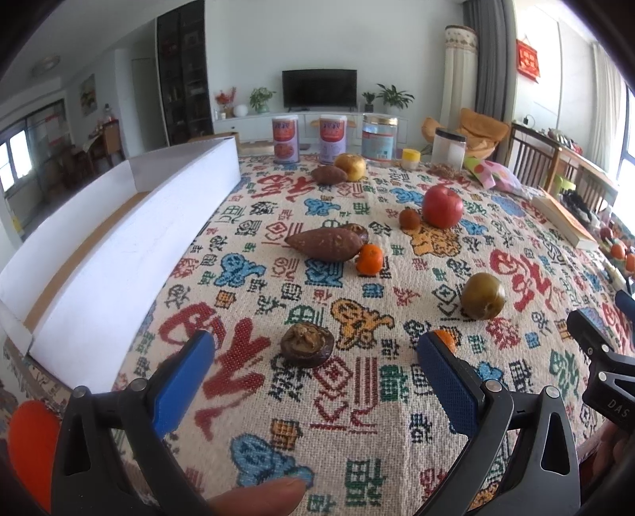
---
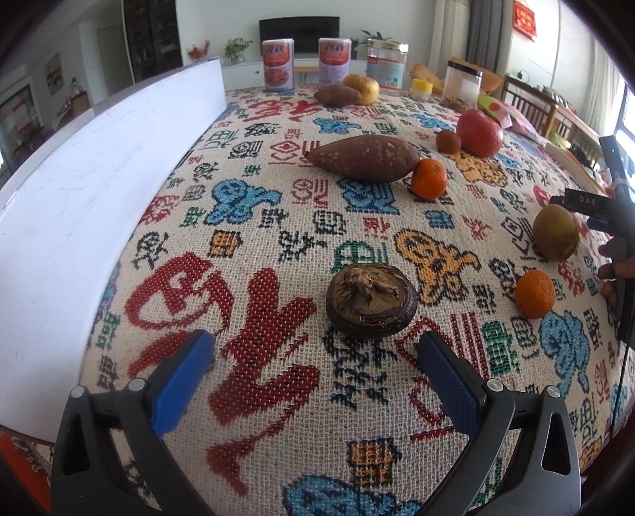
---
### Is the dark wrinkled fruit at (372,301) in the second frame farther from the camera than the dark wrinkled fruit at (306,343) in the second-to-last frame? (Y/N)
N

